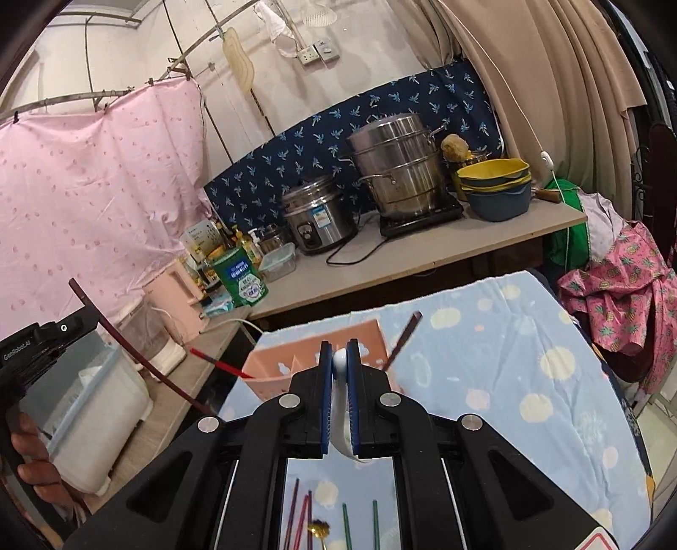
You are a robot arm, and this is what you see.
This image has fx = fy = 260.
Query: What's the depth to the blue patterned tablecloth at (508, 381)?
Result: 29.7 cm
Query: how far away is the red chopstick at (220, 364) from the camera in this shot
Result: 28.9 cm
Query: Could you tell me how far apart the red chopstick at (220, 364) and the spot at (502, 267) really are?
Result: 79.3 cm
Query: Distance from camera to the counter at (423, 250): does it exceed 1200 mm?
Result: no
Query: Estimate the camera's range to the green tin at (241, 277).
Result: 80.9 cm
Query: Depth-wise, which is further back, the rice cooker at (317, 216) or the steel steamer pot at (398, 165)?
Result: the rice cooker
